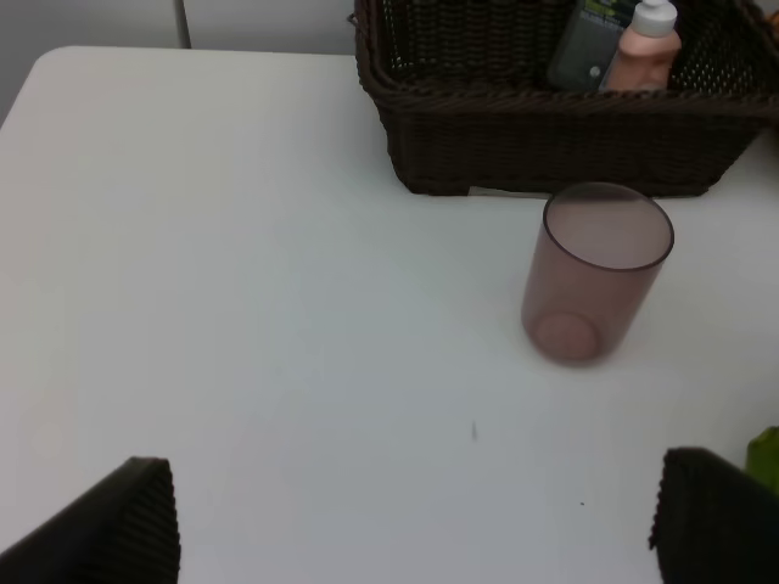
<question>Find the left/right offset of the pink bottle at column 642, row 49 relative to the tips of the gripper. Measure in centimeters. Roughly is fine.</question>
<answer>Right 16 centimeters</answer>
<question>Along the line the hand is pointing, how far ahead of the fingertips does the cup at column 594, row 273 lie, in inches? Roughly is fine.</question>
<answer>About 10 inches</answer>
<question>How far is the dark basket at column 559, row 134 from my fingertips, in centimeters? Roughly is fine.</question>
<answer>About 40 centimeters</answer>
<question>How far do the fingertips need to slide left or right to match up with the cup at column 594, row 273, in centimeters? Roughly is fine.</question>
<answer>Right 10 centimeters</answer>
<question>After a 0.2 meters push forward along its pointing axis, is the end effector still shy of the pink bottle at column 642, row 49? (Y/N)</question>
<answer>Y</answer>
